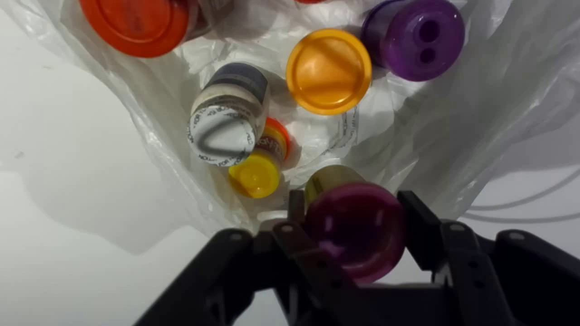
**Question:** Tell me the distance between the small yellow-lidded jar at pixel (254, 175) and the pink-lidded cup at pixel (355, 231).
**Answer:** 4.1in

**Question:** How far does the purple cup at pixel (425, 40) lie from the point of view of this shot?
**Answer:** 7.2in

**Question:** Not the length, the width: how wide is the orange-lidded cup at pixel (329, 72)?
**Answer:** 2.0in

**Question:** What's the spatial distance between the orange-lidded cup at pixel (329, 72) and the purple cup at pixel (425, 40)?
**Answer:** 2.2in

